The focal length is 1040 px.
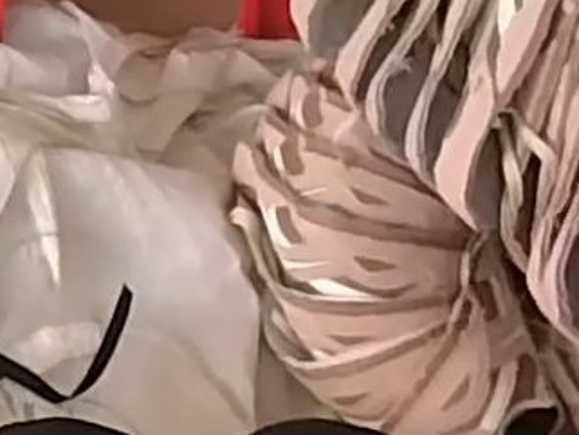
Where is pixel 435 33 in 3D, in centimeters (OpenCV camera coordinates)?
(9.2, -12.1, 72.1)

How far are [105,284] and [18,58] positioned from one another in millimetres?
250

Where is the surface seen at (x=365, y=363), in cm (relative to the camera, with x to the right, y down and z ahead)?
(5.0, 10.3, 76.1)

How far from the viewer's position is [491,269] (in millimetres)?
788

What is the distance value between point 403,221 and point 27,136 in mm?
307

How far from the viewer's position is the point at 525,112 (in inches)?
25.90

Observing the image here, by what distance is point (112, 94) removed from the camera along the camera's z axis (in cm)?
86.9

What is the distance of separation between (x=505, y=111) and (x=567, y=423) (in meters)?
0.255

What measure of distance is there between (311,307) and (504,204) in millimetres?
170

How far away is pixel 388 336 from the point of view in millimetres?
754

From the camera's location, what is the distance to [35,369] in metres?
0.765

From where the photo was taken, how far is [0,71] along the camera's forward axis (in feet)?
3.033

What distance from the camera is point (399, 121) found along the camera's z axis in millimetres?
719

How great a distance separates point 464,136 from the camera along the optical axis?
671 mm

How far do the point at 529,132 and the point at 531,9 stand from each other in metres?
0.073

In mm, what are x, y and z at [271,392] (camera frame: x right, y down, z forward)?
(-16, 138, 834)

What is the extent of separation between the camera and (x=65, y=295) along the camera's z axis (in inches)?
31.59
